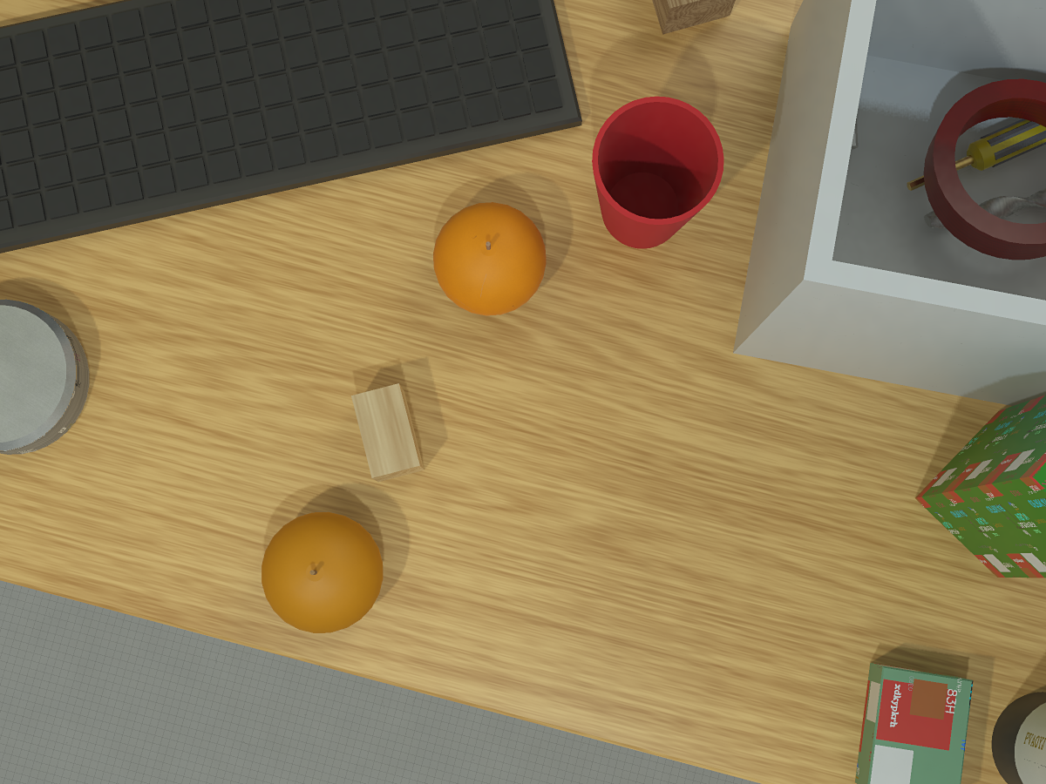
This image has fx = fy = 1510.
Input: What's the distance from my viewpoint to the spot at [175, 200] (mm)?
Output: 866 mm
Input: From this vantage point, how far off is the block near [387, 433] (mm)?
Output: 827 mm
Input: Does the spot at [37, 411] lie beyond 1600 mm of the camera? Yes or no?
Output: no
Input: How far is the cup near [655, 169] from me, looking through this camera (mm)?
Output: 871 mm
Input: From the camera's point of view, is the screwdriver near [998, 147] more than 2000 mm away? Yes or no?
Output: no
Input: Can you see whether the spot at [993, 295] or the spot at [991, 564] is farther from the camera?
Output: the spot at [991, 564]
Input: How far into the scene is the spot at [847, 76], counting from the camera (mm)?
Output: 662 mm
Input: What is the distance between the camera and the spot at [523, 378] (mm)?
Output: 868 mm
